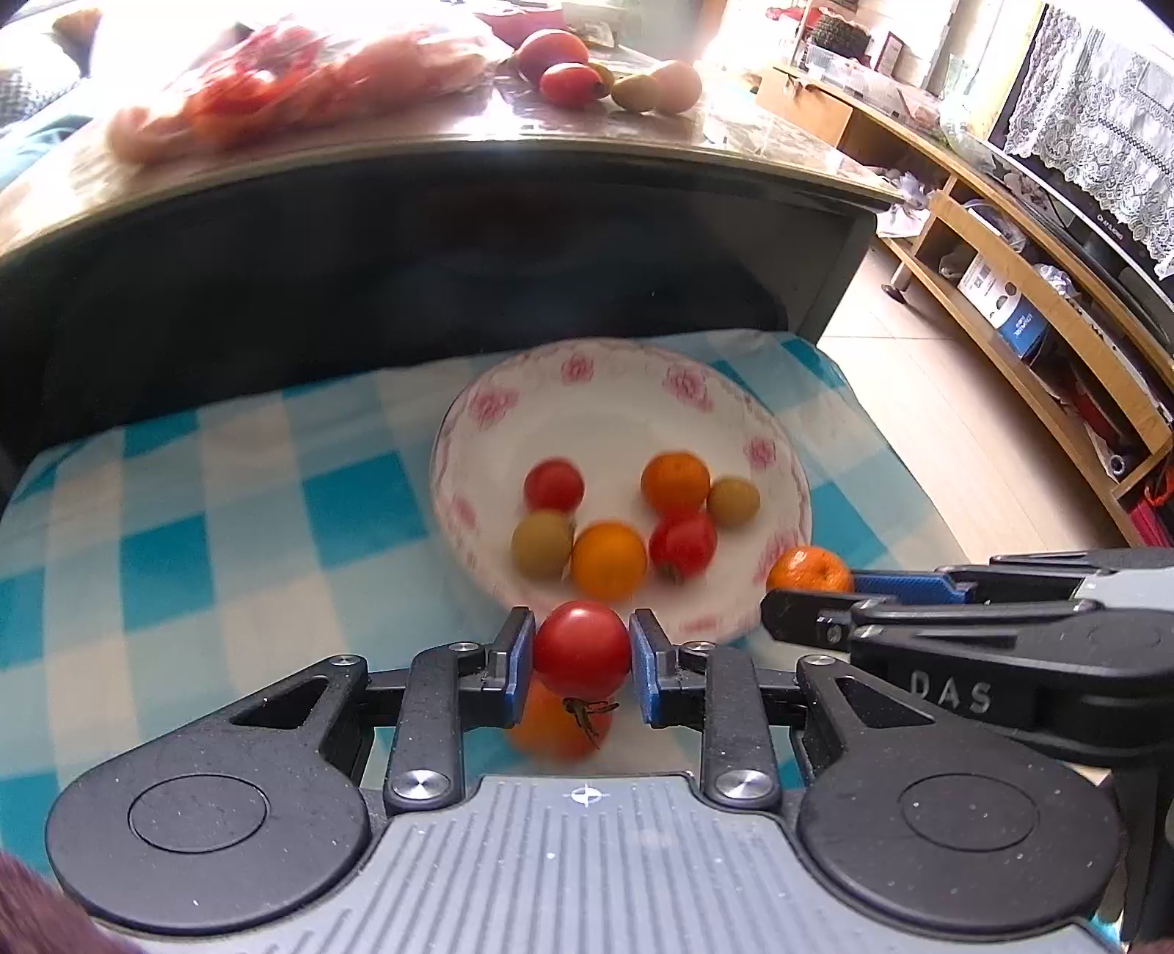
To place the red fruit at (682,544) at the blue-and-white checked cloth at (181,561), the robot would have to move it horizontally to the left in the image.
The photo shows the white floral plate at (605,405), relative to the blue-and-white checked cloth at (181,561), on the right.
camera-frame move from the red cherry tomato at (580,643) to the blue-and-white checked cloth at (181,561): 7.7 in left, 0.3 in up and 2.9 in forward
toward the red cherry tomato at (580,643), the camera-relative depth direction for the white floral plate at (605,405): closer
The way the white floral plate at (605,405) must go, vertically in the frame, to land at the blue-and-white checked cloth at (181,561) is down.
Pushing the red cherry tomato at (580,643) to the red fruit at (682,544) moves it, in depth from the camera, farther
